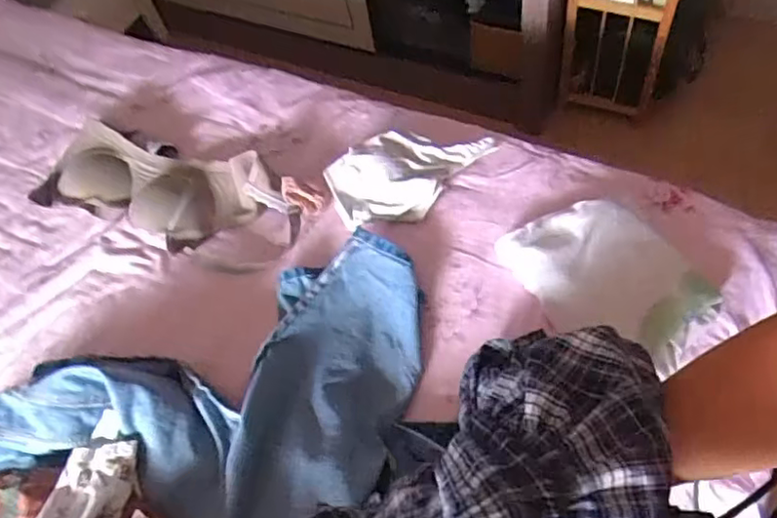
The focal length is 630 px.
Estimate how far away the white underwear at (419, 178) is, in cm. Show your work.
Edges: (325, 168), (494, 150)
True span ≈ 25.2 cm
Span in the image = √((494 - 325)² + (168 - 150)²) = 170 px
Distance from the camera = focal length × true span / span in the image = 630 × 25.2 / 170 = 93.4 cm
